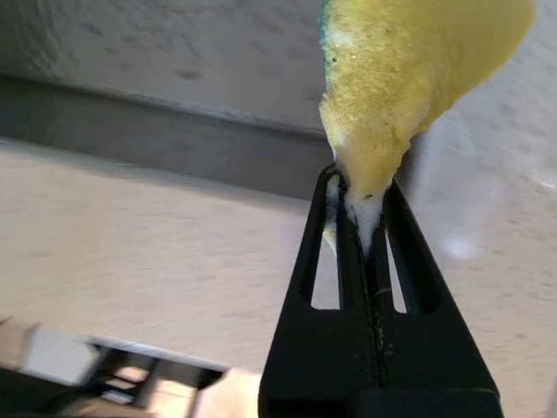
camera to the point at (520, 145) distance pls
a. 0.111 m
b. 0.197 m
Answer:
b
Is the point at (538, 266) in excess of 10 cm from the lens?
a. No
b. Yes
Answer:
b
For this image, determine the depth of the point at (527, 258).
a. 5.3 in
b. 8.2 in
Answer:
b
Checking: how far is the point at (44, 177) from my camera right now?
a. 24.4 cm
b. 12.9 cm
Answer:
a
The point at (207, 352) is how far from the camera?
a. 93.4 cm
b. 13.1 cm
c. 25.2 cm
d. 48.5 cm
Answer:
c
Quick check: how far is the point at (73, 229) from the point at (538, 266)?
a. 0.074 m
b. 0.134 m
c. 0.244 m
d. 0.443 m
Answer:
c
